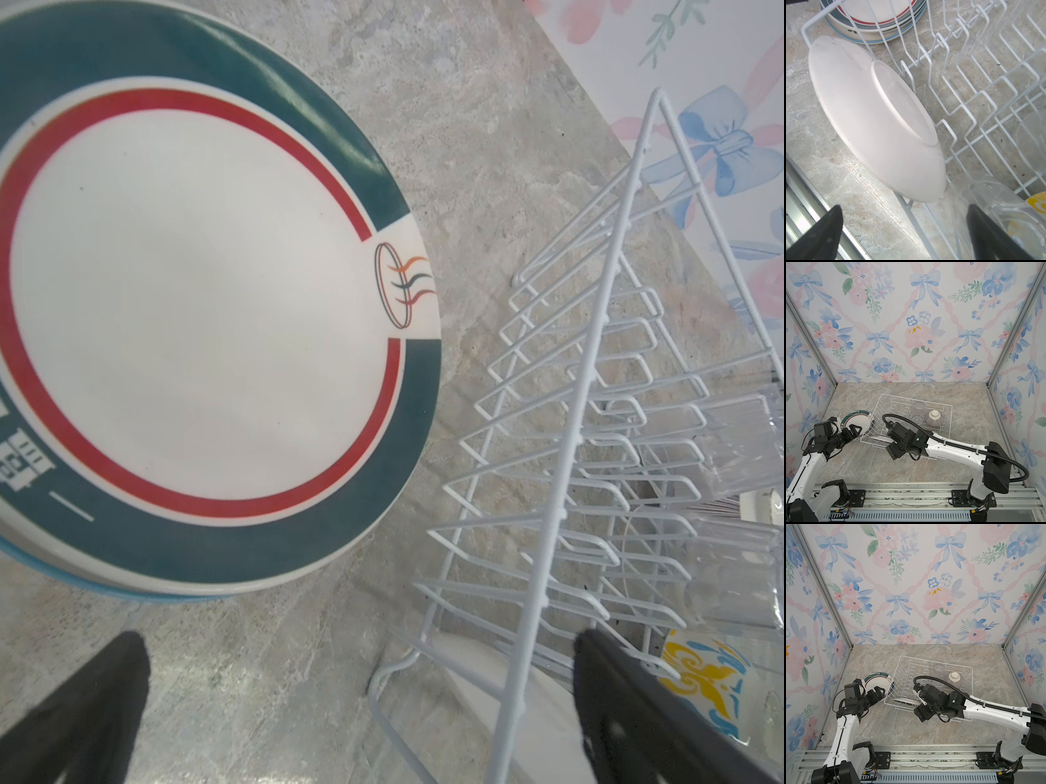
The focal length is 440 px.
Relative to my fingertips, how far to the side is the yellow-blue bowl at (709, 679)? Round it.
Answer: right 26 centimetres
In this picture, how far from the camera is the yellow-blue bowl at (709, 679)? Round it.
Answer: roughly 32 centimetres
Teleop check: in the wrist view, should I jog up or down to line up with the yellow-blue bowl at (709, 679), and how far? Round it.
Answer: down 22 centimetres
